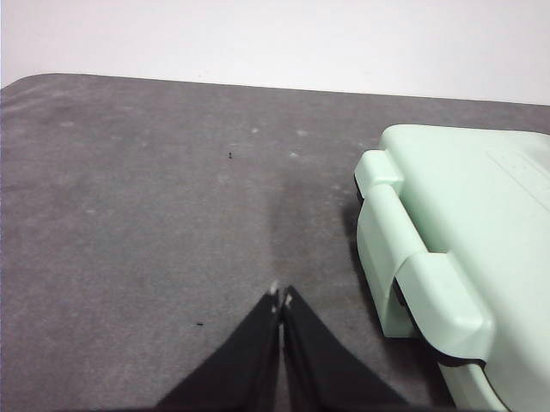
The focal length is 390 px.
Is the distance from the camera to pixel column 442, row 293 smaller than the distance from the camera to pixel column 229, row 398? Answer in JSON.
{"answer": false}

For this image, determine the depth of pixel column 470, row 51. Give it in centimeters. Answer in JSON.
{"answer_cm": 66.2}

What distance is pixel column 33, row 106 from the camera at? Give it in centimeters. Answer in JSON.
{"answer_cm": 51.9}

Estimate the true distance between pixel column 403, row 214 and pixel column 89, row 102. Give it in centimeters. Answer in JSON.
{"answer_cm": 48.3}

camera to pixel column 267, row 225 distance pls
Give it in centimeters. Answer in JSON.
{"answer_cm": 34.8}

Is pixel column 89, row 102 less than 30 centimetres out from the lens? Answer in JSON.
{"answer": false}

